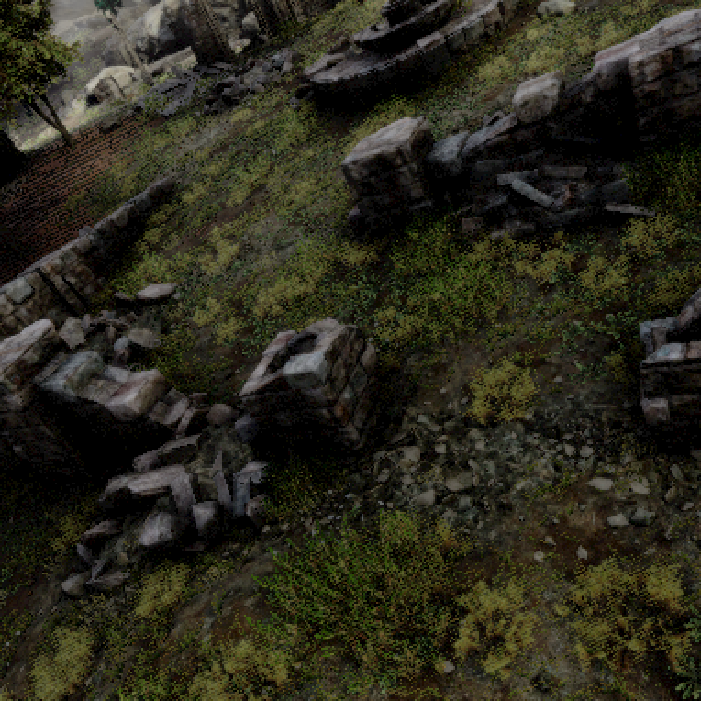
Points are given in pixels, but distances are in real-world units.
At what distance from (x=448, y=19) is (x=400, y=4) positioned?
4.58 feet

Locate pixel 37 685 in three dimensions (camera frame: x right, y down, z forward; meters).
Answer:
(-3.67, 3.95, 6.65)

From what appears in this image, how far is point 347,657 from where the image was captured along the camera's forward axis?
5.04 metres

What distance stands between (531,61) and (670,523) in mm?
11233

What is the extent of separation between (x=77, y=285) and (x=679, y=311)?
14.0m

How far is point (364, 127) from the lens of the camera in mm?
15168

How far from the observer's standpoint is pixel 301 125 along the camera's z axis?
17.2m

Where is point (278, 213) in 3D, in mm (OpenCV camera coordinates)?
(-1681, -3141, 14290)

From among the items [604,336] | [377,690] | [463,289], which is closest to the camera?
[377,690]

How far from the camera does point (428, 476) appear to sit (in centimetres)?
664

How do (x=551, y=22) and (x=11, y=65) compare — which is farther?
(x=11, y=65)

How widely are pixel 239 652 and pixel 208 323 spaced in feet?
26.1

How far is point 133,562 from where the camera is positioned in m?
7.65

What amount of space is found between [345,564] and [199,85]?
26992 millimetres

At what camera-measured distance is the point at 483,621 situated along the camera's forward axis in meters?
4.99

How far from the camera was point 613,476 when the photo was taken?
578 centimetres

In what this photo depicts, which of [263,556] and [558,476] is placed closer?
[558,476]

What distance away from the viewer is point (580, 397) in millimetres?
6655

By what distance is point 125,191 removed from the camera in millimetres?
21509

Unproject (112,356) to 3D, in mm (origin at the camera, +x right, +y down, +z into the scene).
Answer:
(-5024, 200, 12667)

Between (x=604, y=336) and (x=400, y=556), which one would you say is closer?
(x=400, y=556)

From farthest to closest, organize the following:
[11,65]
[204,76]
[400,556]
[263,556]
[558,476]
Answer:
1. [204,76]
2. [11,65]
3. [263,556]
4. [558,476]
5. [400,556]

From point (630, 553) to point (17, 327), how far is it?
14346mm
